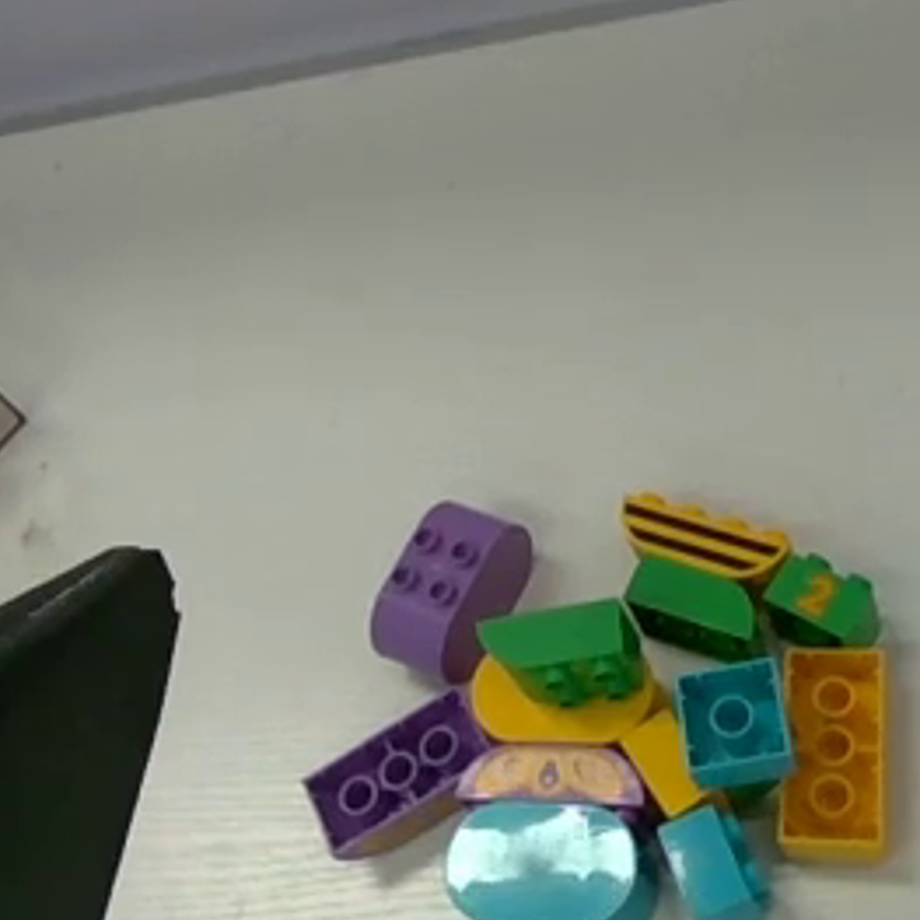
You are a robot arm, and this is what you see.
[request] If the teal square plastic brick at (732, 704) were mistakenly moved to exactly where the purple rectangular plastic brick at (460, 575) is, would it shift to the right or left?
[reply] Left
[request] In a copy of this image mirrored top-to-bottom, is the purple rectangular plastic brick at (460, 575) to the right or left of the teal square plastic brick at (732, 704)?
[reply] Left
